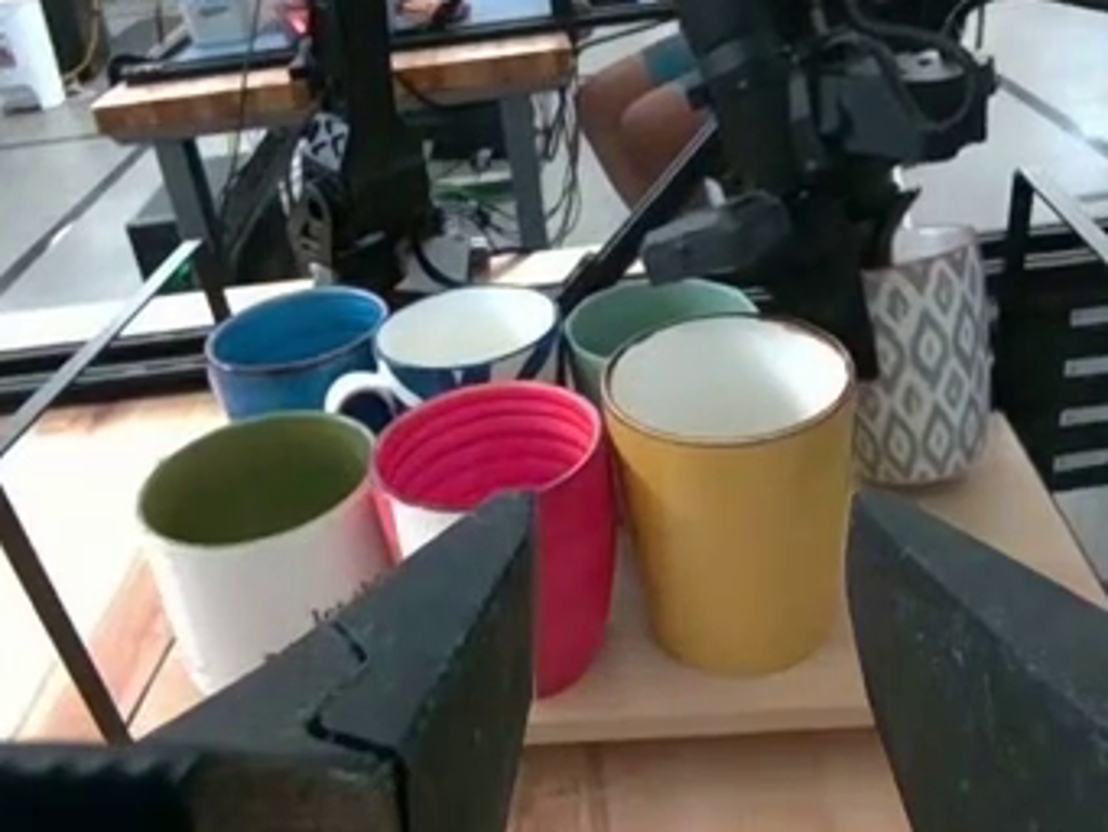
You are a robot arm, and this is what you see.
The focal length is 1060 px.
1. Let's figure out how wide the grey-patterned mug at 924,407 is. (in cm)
5.1 centimeters
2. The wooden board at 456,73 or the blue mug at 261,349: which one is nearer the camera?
the blue mug
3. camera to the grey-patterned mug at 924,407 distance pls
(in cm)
47.6 centimeters
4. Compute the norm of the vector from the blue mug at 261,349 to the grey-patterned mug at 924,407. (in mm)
314 millimeters
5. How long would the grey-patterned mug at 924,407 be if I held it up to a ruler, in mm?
117 millimeters
